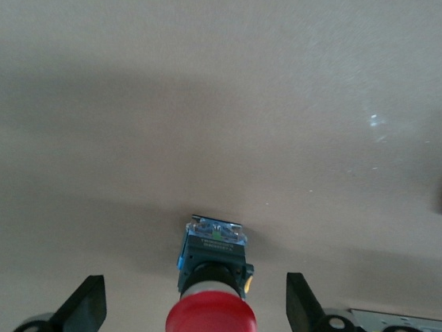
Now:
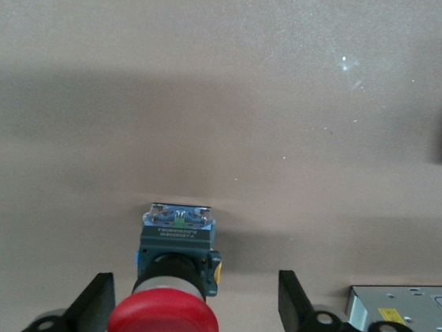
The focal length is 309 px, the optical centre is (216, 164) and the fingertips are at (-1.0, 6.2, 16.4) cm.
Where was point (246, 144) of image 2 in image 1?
[280, 175]
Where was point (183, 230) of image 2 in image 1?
[222, 243]
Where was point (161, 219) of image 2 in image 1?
[201, 230]
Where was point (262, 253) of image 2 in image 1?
[278, 271]
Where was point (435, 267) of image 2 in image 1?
[424, 301]
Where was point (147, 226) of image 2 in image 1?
[192, 235]
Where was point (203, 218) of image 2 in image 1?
[235, 233]
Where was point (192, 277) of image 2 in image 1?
[233, 284]
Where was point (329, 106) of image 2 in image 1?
[355, 153]
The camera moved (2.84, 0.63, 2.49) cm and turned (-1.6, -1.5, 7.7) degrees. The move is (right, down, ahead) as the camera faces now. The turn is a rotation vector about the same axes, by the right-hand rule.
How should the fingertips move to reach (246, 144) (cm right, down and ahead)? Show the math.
Same point in image 1: (280, 175)
Lens distortion: small
Without the rotation = (280, 175) rotated by (1.6, 1.5, -7.7) degrees = (289, 157)
Shift in x = 289 - 246 = 43 px
Pixels from centre = 289 - 216 = 73 px
Depth = (focal length * move right - pixels from centre * move ahead) / shift = (309 * 2.84 - 73 * 2.49) / 43 = (877.56 - 181.77) / 43 = 695.79 / 43 = 16.2 cm
Right of the camera = (x - centre x) * depth / focal length = (246 - 216) * 16.2 / 309 = 1.6 cm
Down from the camera = (y - centre y) * depth / focal length = (144 - 164) * 16.2 / 309 = -1.0 cm
From the fingertips = (right, down, depth) - fingertips = (1.6, -1.0, 16.2) - (-1.0, 6.2, 16.4) = (2.6, -7.2, -0.2) cm
Is that point where the fingertips would close? no
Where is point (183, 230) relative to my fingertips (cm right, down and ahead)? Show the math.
Same point in image 1: (222, 243)
Lens distortion: small
Without the rotation = (222, 243) rotated by (1.6, 1.5, -7.7) degrees = (240, 232)
Shift in x = 240 - 183 = 57 px
Pixels from centre = 240 - 216 = 24 px
Depth = (focal length * move right - pixels from centre * move ahead) / shift = (309 * 2.84 - 24 * 2.49) / 57 = (877.56 - 59.76) / 57 = 817.8 / 57 = 14.3 cm
Right of the camera = (x - centre x) * depth / focal length = (183 - 216) * 14.3 / 309 = -1.5 cm
Down from the camera = (y - centre y) * depth / focal length = (230 - 164) * 14.3 / 309 = 3.1 cm
From the fingertips = (right, down, depth) - fingertips = (-1.5, 3.1, 14.3) - (-1.0, 6.2, 16.4) = (-0.5, -3.1, -2.1) cm
Is that point where the fingertips would close? no
